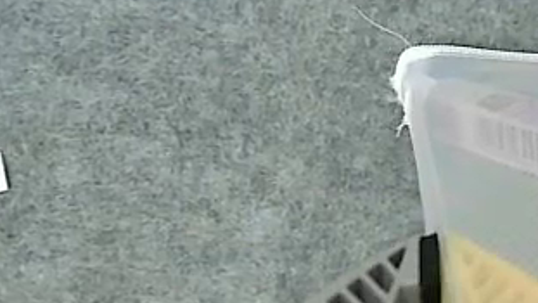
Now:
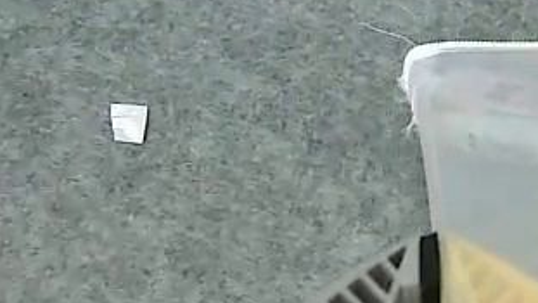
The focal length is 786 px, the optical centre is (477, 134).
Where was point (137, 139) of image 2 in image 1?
[1, 187]
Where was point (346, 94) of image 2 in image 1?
[201, 73]
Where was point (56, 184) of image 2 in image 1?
out of view
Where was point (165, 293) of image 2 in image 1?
out of view
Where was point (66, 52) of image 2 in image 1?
out of view
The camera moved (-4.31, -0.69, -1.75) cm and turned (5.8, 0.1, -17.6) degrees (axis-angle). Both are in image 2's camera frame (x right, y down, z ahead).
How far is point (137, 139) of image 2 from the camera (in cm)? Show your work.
Same point in image 1: (1, 187)
Lens distortion: small
Without the rotation = (1, 187) rotated by (-5.8, -0.1, 17.6) degrees = (-8, 118)
Parallax in x = -8 - 137 = -145 px
Pixels from centre = -8 - 477 = -485 px
Depth = (focal length * move right - pixels from centre * move ahead) / parallax = (786 * (-4.31) - (-485) * (-1.75)) / (-145) = (-3387.66 - 848.75) / (-145) = -4236.41 / (-145) = 29.2 cm
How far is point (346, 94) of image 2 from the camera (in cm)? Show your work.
Same point in image 1: (201, 73)
Lens distortion: small
Without the rotation = (201, 73) rotated by (-5.8, -0.1, 17.6) degrees = (221, 71)
Parallax in x = 221 - 346 = -125 px
Pixels from centre = 221 - 477 = -256 px
Depth = (focal length * move right - pixels from centre * move ahead) / parallax = (786 * (-4.31) - (-256) * (-1.75)) / (-125) = (-3387.66 - 448) / (-125) = -3835.66 / (-125) = 30.7 cm
